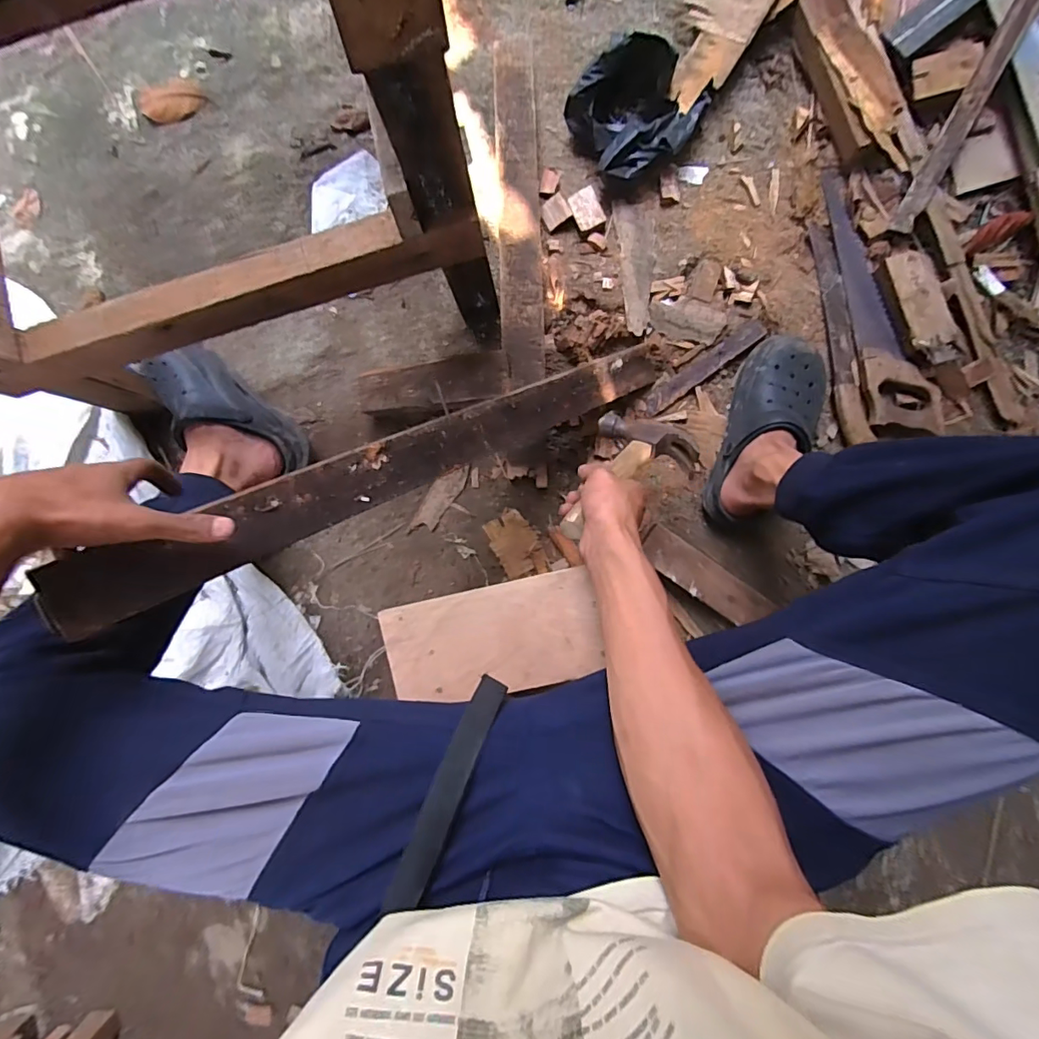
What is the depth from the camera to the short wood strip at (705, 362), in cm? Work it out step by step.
Edges: (645, 411), (764, 324)
Real size parallel to the image plane ≈ 22.1 cm
Size in the image = sqrt((764 - 645)^2 + (411 - 324)^2) = 147 px
Focal length ≈ 510 px
Distance = focal length * real size / size in the image = 510 * 22.1 / 147 = 76.7 cm
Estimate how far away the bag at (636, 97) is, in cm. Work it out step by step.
Edges: (573, 143), (677, 55)
Real size parallel to the image plane ≈ 19.2 cm
Size in the image = sqrt((677 - 573)^2 + (143 - 55)^2) = 136 px
Distance = focal length * real size / size in the image = 510 * 19.2 / 136 = 72.0 cm
